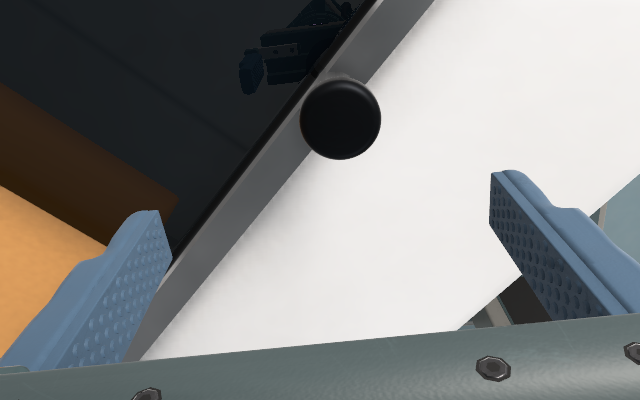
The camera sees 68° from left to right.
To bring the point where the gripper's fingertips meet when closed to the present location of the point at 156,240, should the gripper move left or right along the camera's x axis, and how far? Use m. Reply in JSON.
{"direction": "left", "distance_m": 0.056}

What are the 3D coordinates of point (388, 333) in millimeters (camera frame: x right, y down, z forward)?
(52, 102, 364)

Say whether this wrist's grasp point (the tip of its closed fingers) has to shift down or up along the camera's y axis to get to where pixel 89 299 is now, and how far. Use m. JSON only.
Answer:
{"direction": "down", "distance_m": 0.019}

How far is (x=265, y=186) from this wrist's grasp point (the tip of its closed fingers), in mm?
124

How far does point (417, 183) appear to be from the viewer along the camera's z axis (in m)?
0.31

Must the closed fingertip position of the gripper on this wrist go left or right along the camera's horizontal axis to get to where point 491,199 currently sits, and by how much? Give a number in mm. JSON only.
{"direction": "right", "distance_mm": 54}

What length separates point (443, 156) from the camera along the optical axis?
0.30 m

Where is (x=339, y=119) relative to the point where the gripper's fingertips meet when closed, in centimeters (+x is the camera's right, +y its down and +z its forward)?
(0.7, -4.0, 4.1)

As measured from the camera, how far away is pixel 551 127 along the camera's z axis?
29.2cm

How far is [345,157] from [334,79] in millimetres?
34

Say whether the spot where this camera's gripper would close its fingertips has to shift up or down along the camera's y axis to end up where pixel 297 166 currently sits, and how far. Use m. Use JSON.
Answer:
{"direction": "up", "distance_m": 0.025}

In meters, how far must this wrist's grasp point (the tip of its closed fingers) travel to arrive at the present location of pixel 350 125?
0.06

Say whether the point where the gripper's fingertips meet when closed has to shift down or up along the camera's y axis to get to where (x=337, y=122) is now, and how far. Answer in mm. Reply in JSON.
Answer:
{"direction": "up", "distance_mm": 39}

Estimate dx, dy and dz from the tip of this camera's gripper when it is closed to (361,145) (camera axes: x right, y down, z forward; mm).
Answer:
(16, -30, 46)

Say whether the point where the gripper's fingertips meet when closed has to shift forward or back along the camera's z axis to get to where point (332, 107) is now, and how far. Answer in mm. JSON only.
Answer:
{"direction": "forward", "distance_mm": 38}

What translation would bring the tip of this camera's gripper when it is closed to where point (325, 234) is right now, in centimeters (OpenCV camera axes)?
(0.2, 1.8, 16.1)

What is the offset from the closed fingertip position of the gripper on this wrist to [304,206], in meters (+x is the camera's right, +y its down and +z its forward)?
(-0.012, -0.001, 0.152)

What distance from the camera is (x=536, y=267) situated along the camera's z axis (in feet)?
0.42

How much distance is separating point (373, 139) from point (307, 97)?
0.03 metres

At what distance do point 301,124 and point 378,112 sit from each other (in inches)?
1.32
